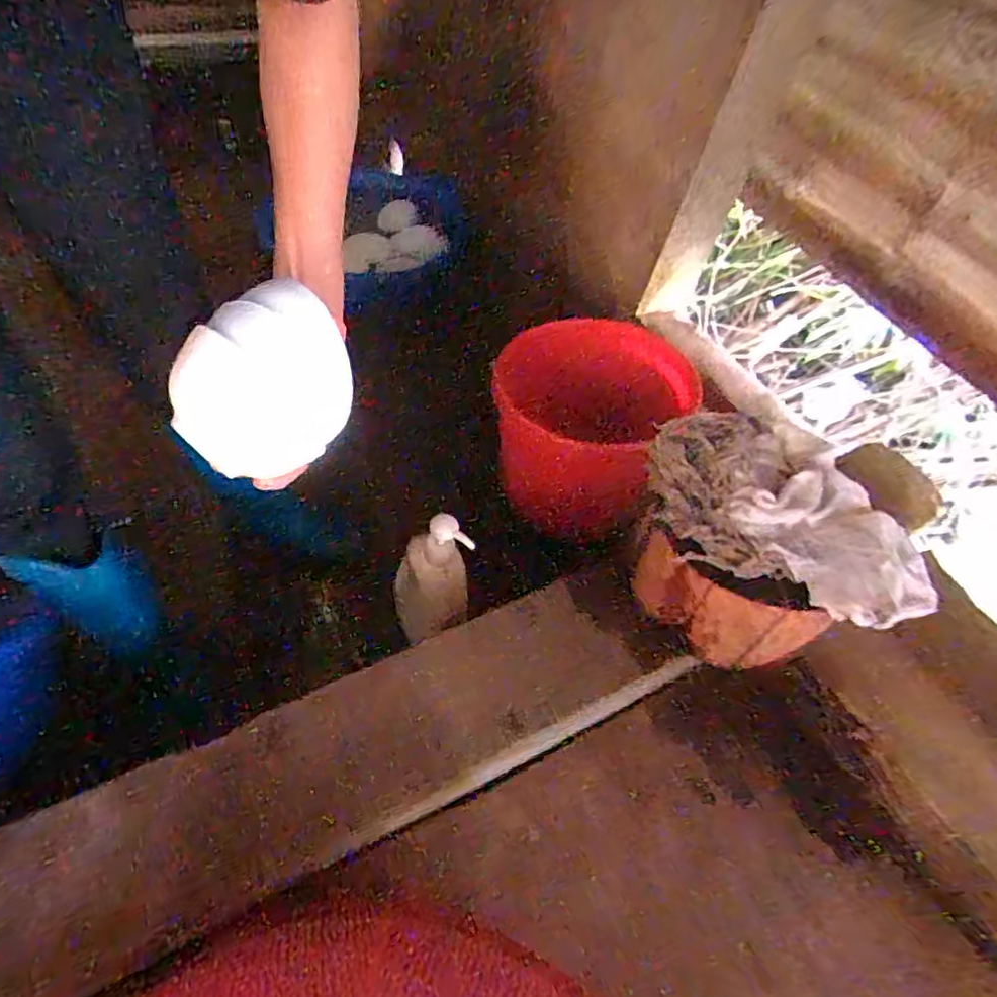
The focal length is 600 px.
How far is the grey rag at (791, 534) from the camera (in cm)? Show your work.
Endpoints: (647, 466), (930, 577)
Real span: about 25.2 cm
Span in pixels = sqrt((930 - 647)^2 + (577 - 466)^2) = 304 px
Distance from the camera = focal length * real span / span in pixels = 600 * 25.2 / 304 = 49.7 cm
